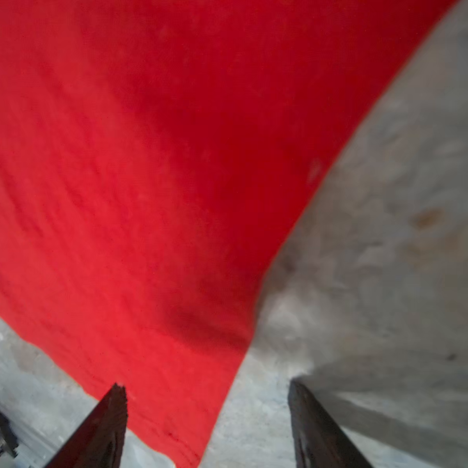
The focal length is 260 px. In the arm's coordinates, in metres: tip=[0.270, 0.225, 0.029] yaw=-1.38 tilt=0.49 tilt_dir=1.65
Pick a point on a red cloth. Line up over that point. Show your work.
Red cloth: pixel (140, 130)
Going straight down, the gripper lands at: (224, 365)
Error right in the image ≈ -0.029 m
Error up in the image ≈ 0.083 m
Image right, in the arm's axes = (cos(yaw), sin(yaw)) = (cos(-1.38), sin(-1.38)) = (0.190, -0.982)
Image up, in the arm's axes = (-sin(yaw), cos(yaw)) = (0.982, 0.190)
Move = error right × image right + error up × image up = -0.029 × (0.190, -0.982) + 0.083 × (0.982, 0.190) = (0.076, 0.044) m
Target = tip + move = (0.270, 0.225) + (0.076, 0.044) = (0.346, 0.269) m
Distance to move = √(0.076² + 0.044²) = 0.088 m
Lined up before the move (within 0.02 m)? 0.088 ≥ 0.02, so no
